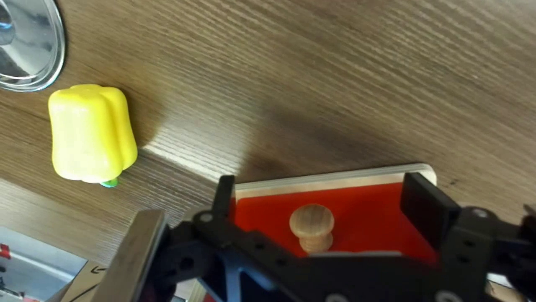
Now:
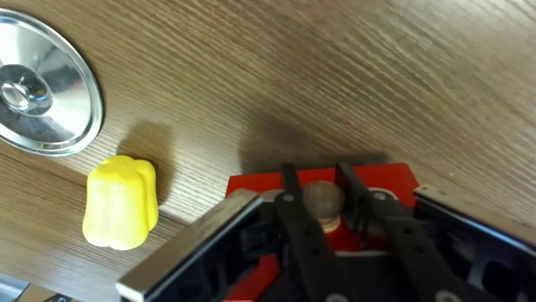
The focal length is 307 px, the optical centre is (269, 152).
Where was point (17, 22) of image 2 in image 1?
out of view
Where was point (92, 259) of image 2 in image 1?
[87, 211]
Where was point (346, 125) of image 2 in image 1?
[331, 20]
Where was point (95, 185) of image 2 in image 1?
[56, 108]
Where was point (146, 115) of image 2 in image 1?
[109, 34]
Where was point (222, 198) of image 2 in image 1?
[203, 131]
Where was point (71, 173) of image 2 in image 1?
hidden
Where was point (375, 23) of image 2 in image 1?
out of view
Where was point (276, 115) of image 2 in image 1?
[247, 17]
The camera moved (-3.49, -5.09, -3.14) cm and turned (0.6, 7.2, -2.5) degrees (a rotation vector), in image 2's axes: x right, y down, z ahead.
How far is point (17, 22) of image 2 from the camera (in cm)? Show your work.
Match in image 1: out of view, so can't triangulate
Depth by eye ≈ 17.8 cm
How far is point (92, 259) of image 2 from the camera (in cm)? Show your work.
Match in image 1: (87, 211)
Lens distortion: small
Without the rotation = (87, 211) rotated by (-0.6, -7.2, 2.5) degrees = (27, 210)
Shift in x = 27 - 92 = -65 px
Pixels from centre = 27 - 269 = -242 px
Depth = (focal length × move right - pixels from centre × move ahead) / shift = (307 × (-3.49) - (-242) × (-3.14)) / (-65) = (-1071.43 - 759.88) / (-65) = -1831.31 / (-65) = 28.2 cm
